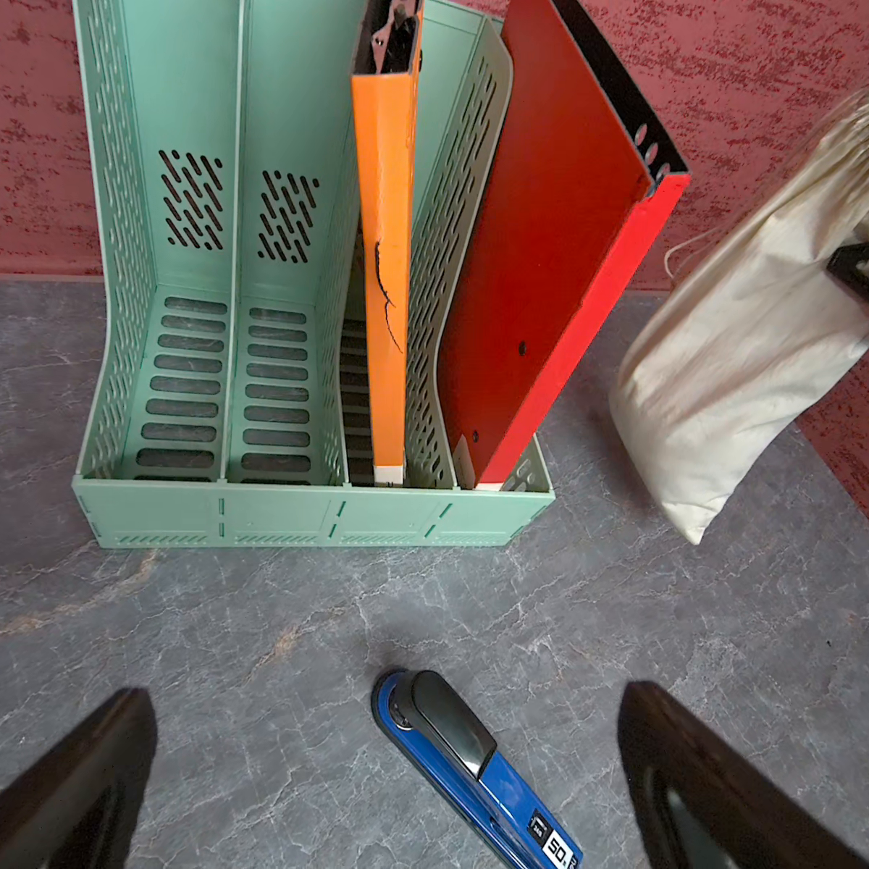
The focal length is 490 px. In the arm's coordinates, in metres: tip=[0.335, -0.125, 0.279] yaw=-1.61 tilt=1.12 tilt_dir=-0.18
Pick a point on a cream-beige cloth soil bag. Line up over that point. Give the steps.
Cream-beige cloth soil bag: pixel (756, 336)
Where the gripper would land: (271, 784)
Offset right in the image ≈ 0.305 m
Offset up in the image ≈ 0.250 m
Image right, in the arm's axes = (cos(yaw), sin(yaw)) = (cos(-1.61), sin(-1.61)) = (-0.039, -0.999)
Image up, in the arm's axes = (-sin(yaw), cos(yaw)) = (0.999, -0.039)
Move = offset right * image right + offset up * image up = 0.305 * (-0.039, -0.999) + 0.250 * (0.999, -0.039) = (0.238, -0.314) m
New position = tip + move = (0.335, -0.125) + (0.238, -0.314) = (0.573, -0.439) m
Length of the move = sqrt(0.238^2 + (-0.314)^2) = 0.394 m
Lined up already (within 0.02 m)? 0.394 >= 0.02, so no
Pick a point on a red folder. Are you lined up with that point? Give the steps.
Red folder: pixel (587, 182)
Where the gripper would land: (271, 784)
Offset right in the image ≈ 0.087 m
Offset up in the image ≈ 0.190 m
Image right, in the arm's axes = (cos(yaw), sin(yaw)) = (cos(-1.61), sin(-1.61)) = (-0.039, -0.999)
Image up, in the arm's axes = (-sin(yaw), cos(yaw)) = (0.999, -0.039)
Move = offset right * image right + offset up * image up = 0.087 * (-0.039, -0.999) + 0.190 * (0.999, -0.039) = (0.186, -0.094) m
New position = tip + move = (0.335, -0.125) + (0.186, -0.094) = (0.521, -0.219) m
Length of the move = sqrt(0.186^2 + (-0.094)^2) = 0.208 m
Lined up (within 0.02 m)? 0.208 >= 0.02, so no
